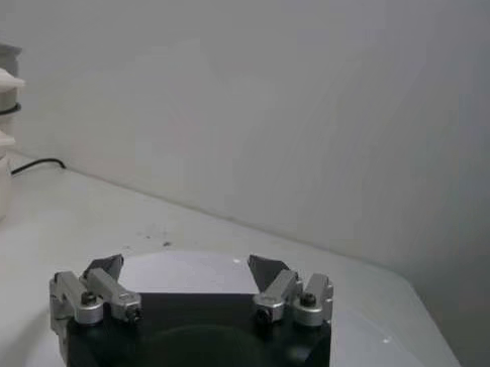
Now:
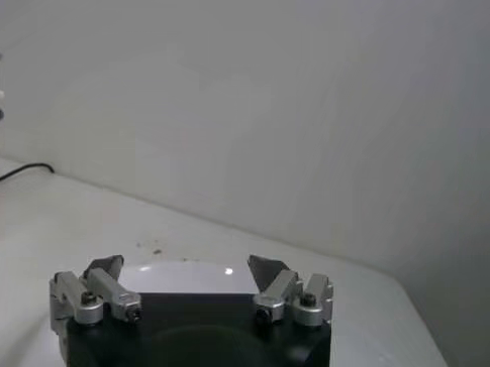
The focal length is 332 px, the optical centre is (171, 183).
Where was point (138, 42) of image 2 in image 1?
[151, 41]
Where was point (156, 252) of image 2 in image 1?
[163, 244]
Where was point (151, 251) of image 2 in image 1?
[158, 243]
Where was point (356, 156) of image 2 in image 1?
[364, 154]
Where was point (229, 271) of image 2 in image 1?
[237, 261]
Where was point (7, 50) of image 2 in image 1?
[27, 48]
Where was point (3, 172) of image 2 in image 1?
[16, 166]
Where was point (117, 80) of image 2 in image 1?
[130, 77]
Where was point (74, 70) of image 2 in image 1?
[87, 67]
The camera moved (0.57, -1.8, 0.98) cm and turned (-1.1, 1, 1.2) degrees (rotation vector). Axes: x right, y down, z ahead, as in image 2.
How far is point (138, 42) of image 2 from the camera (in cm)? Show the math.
Same point in image 1: (151, 41)
Lens distortion: small
Corrected for the turn = (151, 41) rotated by (1.1, -1, -1.2) degrees = (142, 34)
Parallax in y = 34 - 42 = -8 px, too small to triangulate
Depth ≈ 55.0 cm
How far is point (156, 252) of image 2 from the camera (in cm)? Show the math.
Same point in image 1: (163, 244)
Lens distortion: small
Corrected for the turn = (163, 244) rotated by (1.1, -1, -1.2) degrees = (158, 238)
Parallax in y = 238 - 252 = -14 px
Pixels from centre = 238 - 183 = 55 px
Depth = (focal length · move down - pixels from centre · move ahead) / parallax = (332 · (-1.8) - 55 · 0.98) / (-14) = (-597.6 - 53.9) / (-14) = -651.5 / (-14) = 46.5 cm
